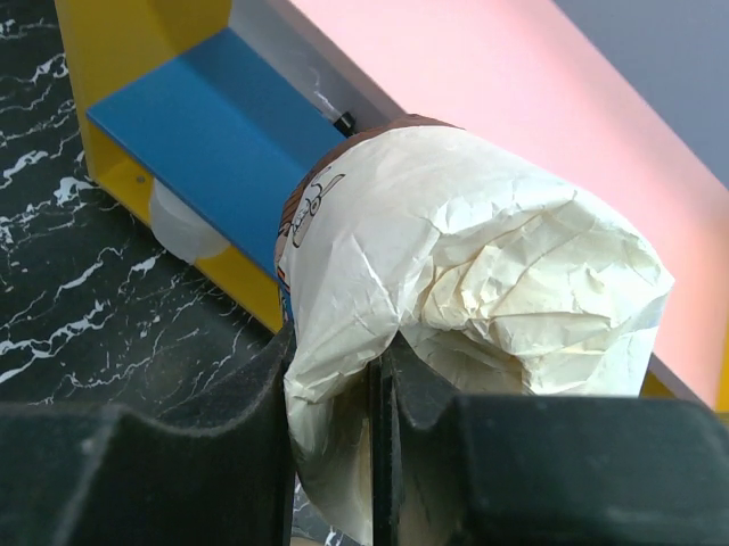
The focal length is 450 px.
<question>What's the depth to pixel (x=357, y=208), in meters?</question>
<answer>0.110</answer>
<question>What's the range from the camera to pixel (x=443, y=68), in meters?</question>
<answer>0.251</answer>
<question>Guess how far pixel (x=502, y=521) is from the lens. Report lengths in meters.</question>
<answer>0.035</answer>
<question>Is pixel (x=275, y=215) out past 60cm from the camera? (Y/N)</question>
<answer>N</answer>
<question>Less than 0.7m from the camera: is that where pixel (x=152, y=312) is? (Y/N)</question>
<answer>Y</answer>
